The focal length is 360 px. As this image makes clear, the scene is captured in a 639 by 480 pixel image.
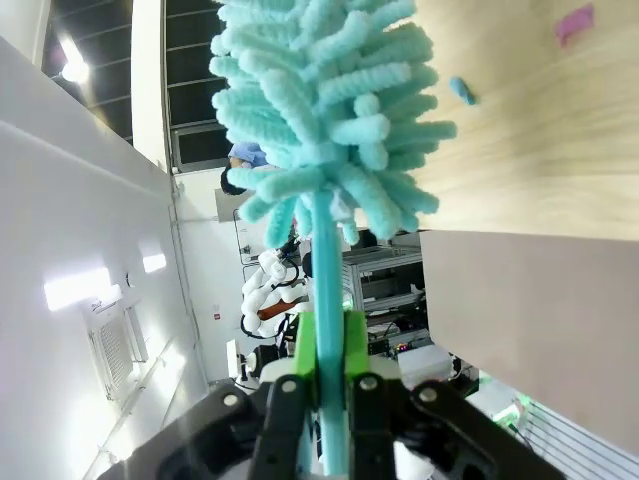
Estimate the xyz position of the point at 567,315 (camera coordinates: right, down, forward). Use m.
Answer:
(0.425, 0.116, 0.507)

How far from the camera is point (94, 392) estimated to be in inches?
83.36

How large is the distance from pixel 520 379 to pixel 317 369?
0.712 m

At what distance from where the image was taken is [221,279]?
6055mm

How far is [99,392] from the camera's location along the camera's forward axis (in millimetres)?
2183

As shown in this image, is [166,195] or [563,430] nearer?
[563,430]

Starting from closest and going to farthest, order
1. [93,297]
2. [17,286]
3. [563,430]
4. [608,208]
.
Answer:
1. [608,208]
2. [563,430]
3. [17,286]
4. [93,297]

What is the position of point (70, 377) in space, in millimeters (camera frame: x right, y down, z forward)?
(-1642, 856, 1870)

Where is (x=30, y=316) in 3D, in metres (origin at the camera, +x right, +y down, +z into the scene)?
(-1.705, 0.406, 1.614)

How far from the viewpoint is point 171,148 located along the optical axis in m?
5.709

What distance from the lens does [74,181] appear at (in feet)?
8.157

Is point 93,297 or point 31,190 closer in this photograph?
point 31,190

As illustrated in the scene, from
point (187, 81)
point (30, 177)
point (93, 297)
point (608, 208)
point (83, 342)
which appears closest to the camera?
point (608, 208)

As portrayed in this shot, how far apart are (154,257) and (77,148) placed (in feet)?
6.938

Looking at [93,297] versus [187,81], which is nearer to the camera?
[93,297]

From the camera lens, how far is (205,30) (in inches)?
199.72

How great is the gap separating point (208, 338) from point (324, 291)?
6.438 meters

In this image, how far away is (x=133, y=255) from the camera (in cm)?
364.2

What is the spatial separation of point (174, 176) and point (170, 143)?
0.579m

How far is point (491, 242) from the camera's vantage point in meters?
0.699

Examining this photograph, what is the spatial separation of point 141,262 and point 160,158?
1950mm

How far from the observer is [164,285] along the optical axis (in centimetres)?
461.2

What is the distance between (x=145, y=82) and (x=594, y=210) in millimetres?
5990
